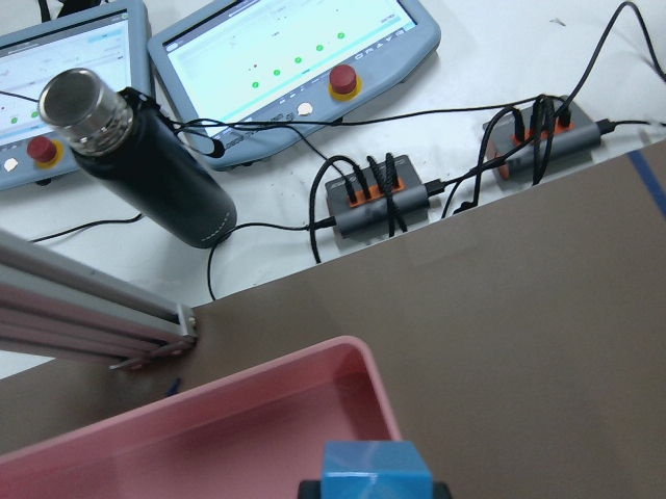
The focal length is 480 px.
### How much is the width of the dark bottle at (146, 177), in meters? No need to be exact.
about 0.07 meters

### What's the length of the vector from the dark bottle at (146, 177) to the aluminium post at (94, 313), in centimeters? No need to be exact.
about 15 centimeters

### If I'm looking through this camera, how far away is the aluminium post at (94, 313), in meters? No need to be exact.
about 0.26 meters

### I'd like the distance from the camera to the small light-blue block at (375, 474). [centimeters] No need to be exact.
about 15 centimeters

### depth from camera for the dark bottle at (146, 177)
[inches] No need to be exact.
about 15 inches

